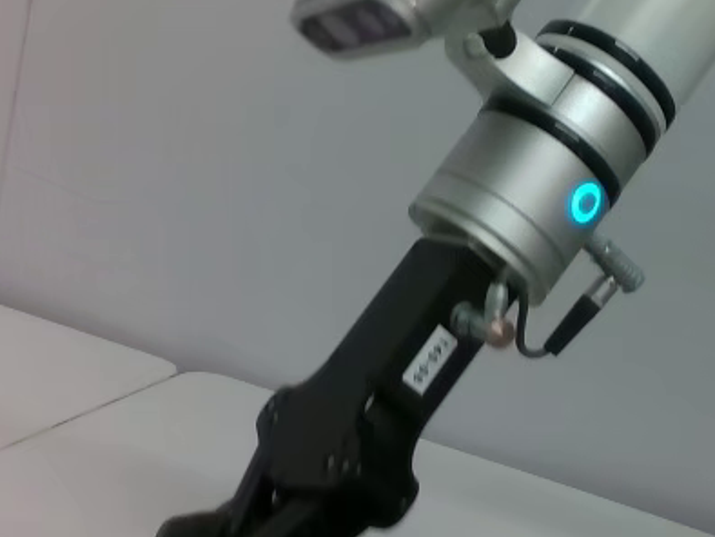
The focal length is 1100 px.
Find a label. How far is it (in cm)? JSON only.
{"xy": [438, 349], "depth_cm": 40.2}
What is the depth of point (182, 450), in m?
0.706
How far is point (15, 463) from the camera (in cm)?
63.5
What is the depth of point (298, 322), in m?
0.848
